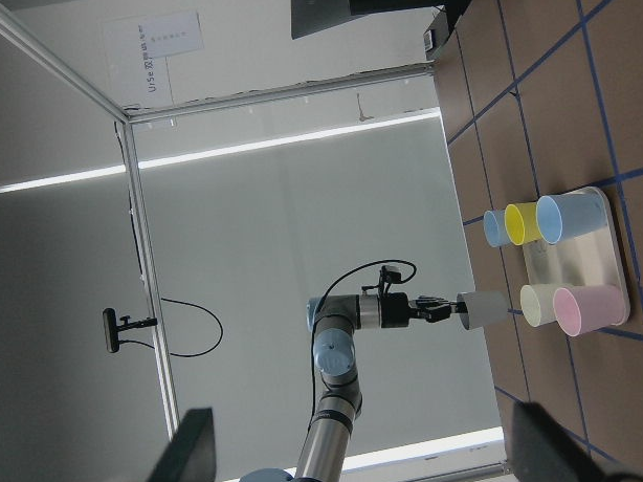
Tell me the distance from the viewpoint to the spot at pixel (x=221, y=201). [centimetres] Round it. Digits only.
247

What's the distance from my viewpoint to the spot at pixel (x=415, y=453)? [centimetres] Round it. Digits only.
229

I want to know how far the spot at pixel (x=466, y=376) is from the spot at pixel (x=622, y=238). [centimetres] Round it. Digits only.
170

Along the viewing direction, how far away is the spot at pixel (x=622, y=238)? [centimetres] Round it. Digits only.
72

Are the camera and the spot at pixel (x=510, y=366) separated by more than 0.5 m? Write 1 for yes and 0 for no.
1

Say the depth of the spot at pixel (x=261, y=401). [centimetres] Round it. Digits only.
240

